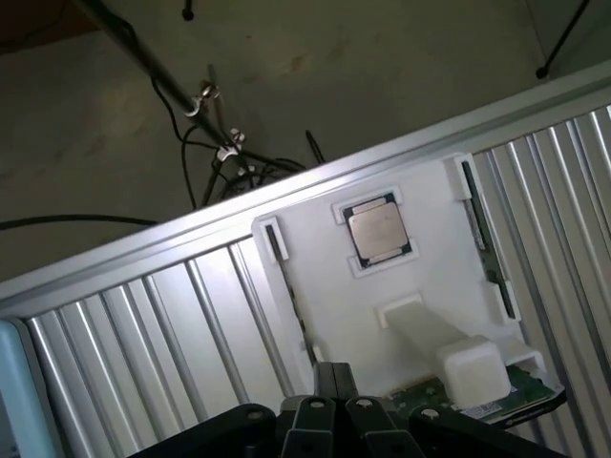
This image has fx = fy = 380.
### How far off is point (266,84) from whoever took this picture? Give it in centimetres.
116.5 cm

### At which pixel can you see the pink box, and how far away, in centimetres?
not found

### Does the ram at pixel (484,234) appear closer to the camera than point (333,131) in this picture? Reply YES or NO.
YES

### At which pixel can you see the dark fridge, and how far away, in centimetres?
dark fridge not found

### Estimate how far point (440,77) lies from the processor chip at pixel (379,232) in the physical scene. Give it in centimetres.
106.6 cm

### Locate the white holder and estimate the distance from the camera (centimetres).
(420,277), 32.2 cm

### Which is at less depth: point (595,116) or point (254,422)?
point (254,422)

